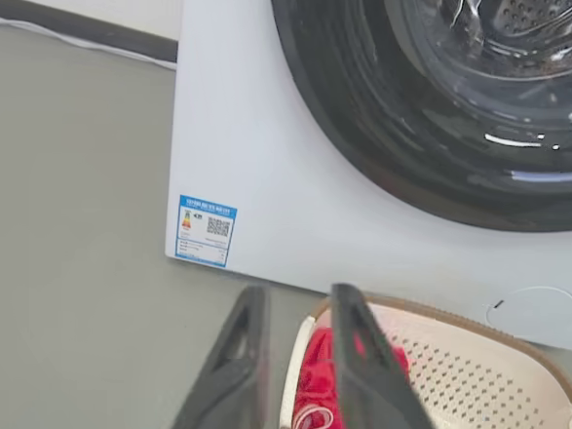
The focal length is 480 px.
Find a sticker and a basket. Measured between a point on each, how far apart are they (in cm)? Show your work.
Sticker: at (205, 218), depth ≈ 55.1 cm
Basket: at (499, 399), depth ≈ 52.9 cm
Offset across the image ≈ 38.7 cm
Depth offset = 55.1 − 52.9 = 2.2 cm
Total distance = √(offset across the image² + depth offset²) = √(38.7² + 2.2²) = 38.8 cm
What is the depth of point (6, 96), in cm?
78.3
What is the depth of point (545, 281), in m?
0.58
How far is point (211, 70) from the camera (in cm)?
42.2
